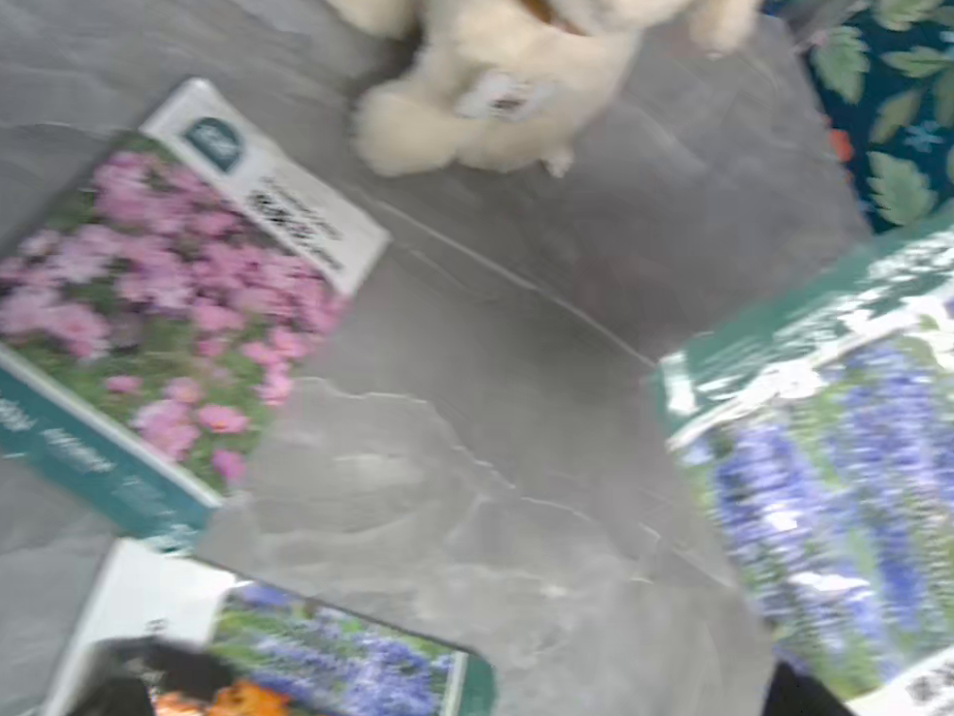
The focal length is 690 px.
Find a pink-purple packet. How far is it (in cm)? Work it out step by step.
Location: (157, 308)
Edges: (31, 465), (288, 158)
Size in pixels = √((288 - 31)² + (465 - 158)²) = 400 px
Physical size ≈ 16.5 cm
Depth = focal length × physical size / size in pixels = 690 × 16.5 / 400 = 28.5 cm
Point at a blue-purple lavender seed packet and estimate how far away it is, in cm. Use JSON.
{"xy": [900, 468], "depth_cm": 20.4}
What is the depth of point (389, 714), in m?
0.29
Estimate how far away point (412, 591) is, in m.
0.31
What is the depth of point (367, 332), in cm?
33.8
